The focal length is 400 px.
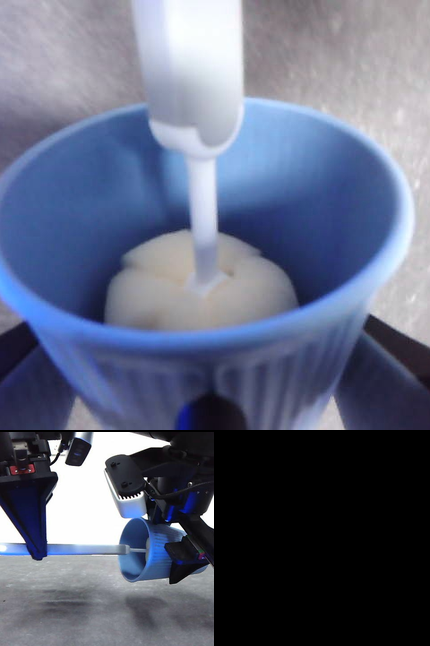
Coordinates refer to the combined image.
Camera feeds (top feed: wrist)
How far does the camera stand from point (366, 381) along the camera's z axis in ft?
0.284

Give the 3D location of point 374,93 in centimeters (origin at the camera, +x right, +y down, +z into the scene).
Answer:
(10.3, -7.9, 26.5)

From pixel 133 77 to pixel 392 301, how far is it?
1.195 ft

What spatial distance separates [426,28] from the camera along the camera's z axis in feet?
0.913

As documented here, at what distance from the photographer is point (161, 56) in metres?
0.064

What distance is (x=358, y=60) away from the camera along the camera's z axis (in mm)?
242

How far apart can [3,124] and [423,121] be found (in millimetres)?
303

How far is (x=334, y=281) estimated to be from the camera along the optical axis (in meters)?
0.097

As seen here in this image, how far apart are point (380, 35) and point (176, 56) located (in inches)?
8.99

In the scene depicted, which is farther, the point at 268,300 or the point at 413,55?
the point at 413,55

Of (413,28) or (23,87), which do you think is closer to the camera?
(23,87)

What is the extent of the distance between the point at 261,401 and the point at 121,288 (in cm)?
4.8

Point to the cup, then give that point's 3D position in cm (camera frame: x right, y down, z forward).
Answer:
(288,201), at (2.0, -0.4, 11.2)

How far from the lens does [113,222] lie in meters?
0.113

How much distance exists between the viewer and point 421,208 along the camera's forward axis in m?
0.381

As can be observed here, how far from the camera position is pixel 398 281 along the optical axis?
15.97 inches

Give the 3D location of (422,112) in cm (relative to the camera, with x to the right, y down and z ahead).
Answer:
(15.9, -7.9, 31.6)

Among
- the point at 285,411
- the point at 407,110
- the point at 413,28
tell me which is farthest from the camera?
the point at 407,110
